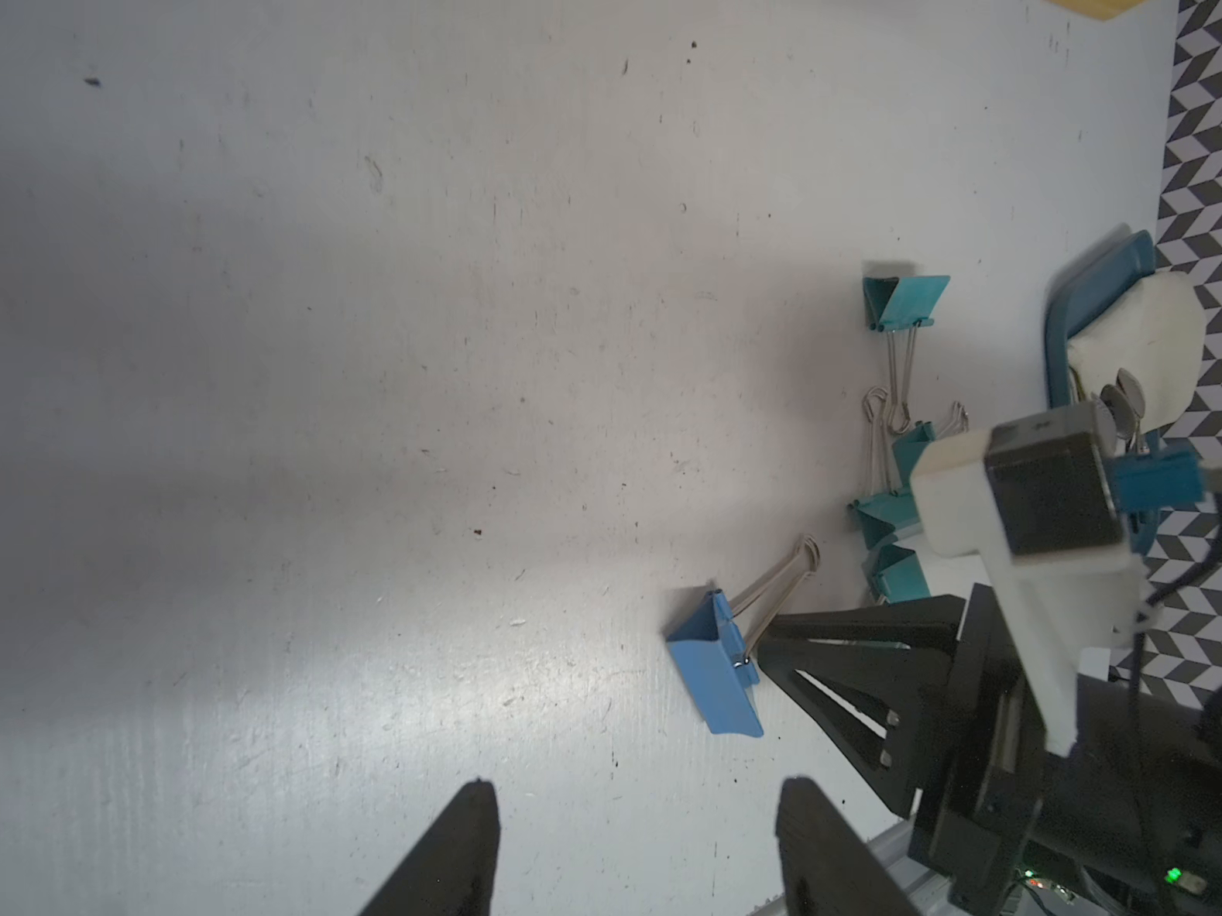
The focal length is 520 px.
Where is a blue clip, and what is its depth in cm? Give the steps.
Position in the image: (705, 643)
Edges: (693, 613), (743, 734)
Apparent size = √((743 − 693)² + (734 − 613)²) = 131 px
Actual size ≈ 5.5 cm
Depth = focal length × actual size / apparent size = 520 × 5.5 / 131 = 21.8 cm
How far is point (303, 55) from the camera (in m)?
0.136
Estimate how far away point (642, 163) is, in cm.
19.5
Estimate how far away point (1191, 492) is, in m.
0.136
